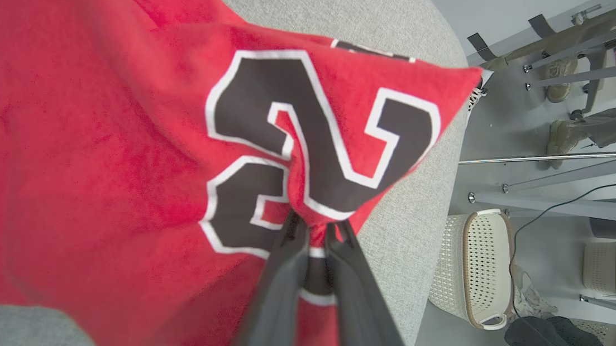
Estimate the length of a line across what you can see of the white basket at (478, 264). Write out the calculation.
Real size ≈ 29.1 cm
Edge pixels: (465, 320), (492, 209)
Apparent size = √((492 − 465)² + (320 − 209)²) = 114 px
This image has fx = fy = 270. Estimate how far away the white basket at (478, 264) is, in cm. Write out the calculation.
Distance from the camera = focal length × real size / apparent size = 270 × 29.1 / 114 = 68.9 cm
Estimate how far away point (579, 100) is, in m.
1.652
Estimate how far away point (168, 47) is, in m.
0.098
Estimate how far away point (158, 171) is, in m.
0.103
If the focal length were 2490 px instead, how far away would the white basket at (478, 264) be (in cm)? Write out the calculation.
Distance from the camera = focal length × real size / apparent size = 2490 × 29.1 / 114 = 635.6 cm
